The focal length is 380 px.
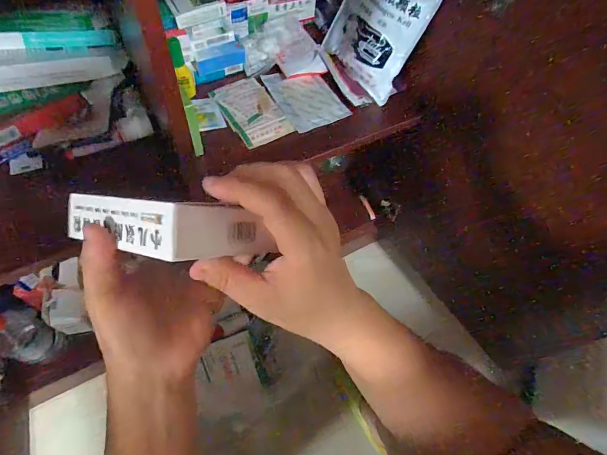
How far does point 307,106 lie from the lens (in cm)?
60.9

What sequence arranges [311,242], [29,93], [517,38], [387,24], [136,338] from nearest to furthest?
[311,242] < [136,338] < [517,38] < [29,93] < [387,24]

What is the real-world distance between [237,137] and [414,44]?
303mm

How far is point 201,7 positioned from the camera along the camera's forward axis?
545 millimetres

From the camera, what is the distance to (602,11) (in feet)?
1.078

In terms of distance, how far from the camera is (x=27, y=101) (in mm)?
497

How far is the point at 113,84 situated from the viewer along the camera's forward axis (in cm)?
52.2

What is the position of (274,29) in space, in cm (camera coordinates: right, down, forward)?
(-5.1, -34.4, 65.6)

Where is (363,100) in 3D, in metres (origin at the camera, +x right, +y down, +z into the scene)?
(0.100, -0.212, 0.628)

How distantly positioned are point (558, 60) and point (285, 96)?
0.372 metres

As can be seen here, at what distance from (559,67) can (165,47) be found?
0.477 m

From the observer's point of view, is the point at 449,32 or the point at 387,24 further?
the point at 387,24

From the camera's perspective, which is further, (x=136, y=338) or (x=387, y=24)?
(x=387, y=24)

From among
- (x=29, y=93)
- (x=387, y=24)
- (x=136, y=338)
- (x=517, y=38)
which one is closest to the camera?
(x=136, y=338)

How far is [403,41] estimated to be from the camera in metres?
0.580

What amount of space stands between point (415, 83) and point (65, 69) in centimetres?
50.3

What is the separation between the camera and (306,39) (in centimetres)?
65.6

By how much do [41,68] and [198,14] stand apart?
22.2 cm

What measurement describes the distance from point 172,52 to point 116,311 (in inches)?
16.71

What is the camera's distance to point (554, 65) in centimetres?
39.9

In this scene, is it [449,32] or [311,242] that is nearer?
[311,242]

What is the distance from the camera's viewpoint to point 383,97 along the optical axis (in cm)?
63.4

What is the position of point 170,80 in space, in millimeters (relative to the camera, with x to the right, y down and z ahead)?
(-185, -205, 523)
